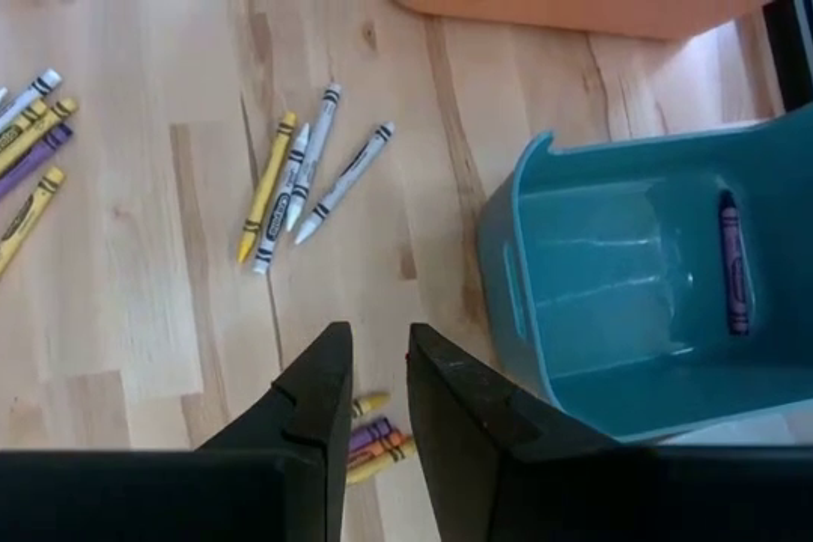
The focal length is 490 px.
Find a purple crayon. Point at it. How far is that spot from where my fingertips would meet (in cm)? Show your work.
Where the fingertips would meet: at (390, 351), depth ≈ 10.9 cm
Purple crayon: at (727, 259), depth ≈ 30.7 cm
Forward = object depth - fingertip depth = 30.7 - 10.9 = 19.8 cm
Right of the fingertips ≈ 23.3 cm
Down from the fingertips ≈ -2.3 cm
Total distance = sqrt(forward^2 + right^2 + down^2) = sqrt(19.8^2 + 23.3^2 + (-2.3)^2) = 30.7 cm
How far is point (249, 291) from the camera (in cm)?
28.1
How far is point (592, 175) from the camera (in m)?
0.291
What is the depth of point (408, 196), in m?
0.296
